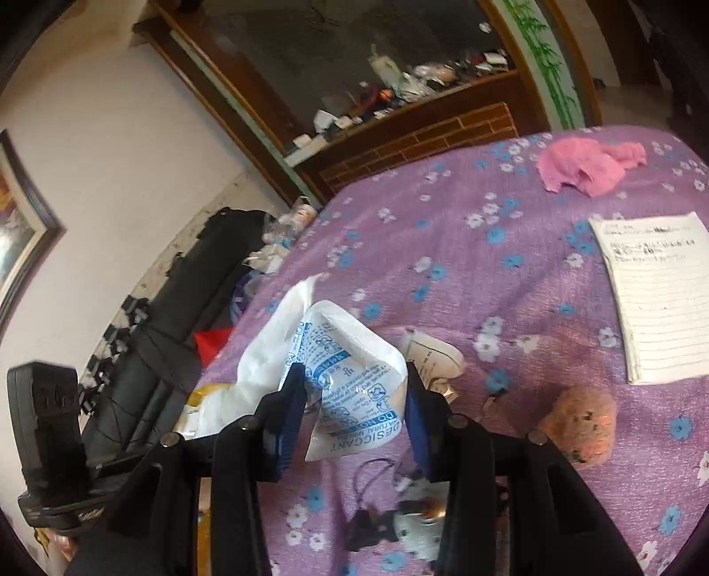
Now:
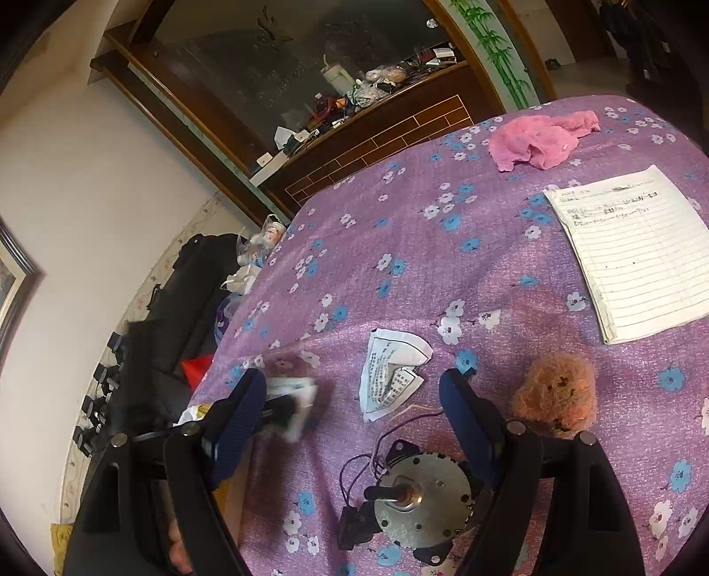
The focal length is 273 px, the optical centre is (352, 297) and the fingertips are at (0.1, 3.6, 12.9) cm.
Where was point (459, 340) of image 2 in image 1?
[495, 359]
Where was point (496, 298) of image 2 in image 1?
[534, 322]
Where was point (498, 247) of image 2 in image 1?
[539, 269]
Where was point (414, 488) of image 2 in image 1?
[438, 502]
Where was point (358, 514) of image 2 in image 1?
[376, 521]
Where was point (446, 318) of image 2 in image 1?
[485, 335]
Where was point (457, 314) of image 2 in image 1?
[495, 332]
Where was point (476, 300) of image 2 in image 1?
[514, 321]
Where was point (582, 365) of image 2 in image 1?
[607, 401]
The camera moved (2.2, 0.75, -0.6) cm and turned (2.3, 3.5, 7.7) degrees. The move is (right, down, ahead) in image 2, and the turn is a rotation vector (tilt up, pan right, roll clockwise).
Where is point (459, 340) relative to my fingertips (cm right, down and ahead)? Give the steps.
Same point in image 1: (495, 359)
Lens distortion: too large to triangulate
Depth ≈ 19.9 cm
Right of the camera ≈ 8.3 cm
Down from the camera ≈ 3.3 cm
From the fingertips = (right, down, depth) - fingertips = (8.3, 3.3, 19.9) - (0.1, 3.6, 12.9) = (8.2, -0.3, 7.0) cm
Would closing now pinch that exact spot? no
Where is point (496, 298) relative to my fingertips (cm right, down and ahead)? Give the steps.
Same point in image 1: (534, 322)
Lens distortion: too large to triangulate
Depth ≈ 20.7 cm
Right of the camera ≈ 12.1 cm
Down from the camera ≈ 0.1 cm
From the fingertips = (right, down, depth) - fingertips = (12.1, 0.1, 20.7) - (0.1, 3.6, 12.9) = (12.0, -3.5, 7.8) cm
Would closing now pinch that exact spot? no
